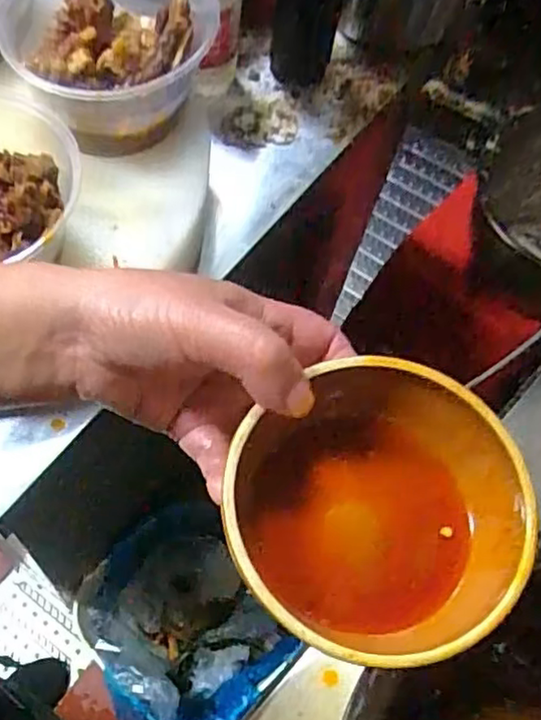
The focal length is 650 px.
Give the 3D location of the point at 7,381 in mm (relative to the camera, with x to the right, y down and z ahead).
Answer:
(-117, 9, 275)

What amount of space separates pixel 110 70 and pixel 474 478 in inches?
18.10

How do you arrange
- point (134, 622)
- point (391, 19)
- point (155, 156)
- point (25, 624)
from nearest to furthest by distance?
point (155, 156)
point (391, 19)
point (134, 622)
point (25, 624)

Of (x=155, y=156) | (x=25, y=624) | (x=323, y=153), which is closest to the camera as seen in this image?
(x=155, y=156)

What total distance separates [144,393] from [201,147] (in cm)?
37.3

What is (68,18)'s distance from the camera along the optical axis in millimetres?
585

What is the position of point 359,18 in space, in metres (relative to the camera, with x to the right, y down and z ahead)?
(0.076, -0.338, 0.803)

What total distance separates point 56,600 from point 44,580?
0.153 ft

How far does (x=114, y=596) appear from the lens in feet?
2.97

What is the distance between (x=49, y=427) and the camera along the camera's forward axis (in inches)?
20.68

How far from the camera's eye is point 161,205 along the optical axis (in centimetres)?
57.5

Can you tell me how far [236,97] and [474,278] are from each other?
0.59 metres

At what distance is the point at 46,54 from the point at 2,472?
13.44 inches

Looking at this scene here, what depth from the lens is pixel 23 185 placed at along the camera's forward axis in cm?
47.1

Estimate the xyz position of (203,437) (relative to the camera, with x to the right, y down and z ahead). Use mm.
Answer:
(-32, 37, 297)

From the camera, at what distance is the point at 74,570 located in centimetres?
90.6

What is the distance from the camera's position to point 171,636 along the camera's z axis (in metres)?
0.91

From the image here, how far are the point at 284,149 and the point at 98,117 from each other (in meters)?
0.24

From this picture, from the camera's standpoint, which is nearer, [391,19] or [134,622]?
[391,19]

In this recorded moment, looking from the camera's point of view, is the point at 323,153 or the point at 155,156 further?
the point at 323,153

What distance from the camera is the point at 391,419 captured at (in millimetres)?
275

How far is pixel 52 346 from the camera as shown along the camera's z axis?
267mm
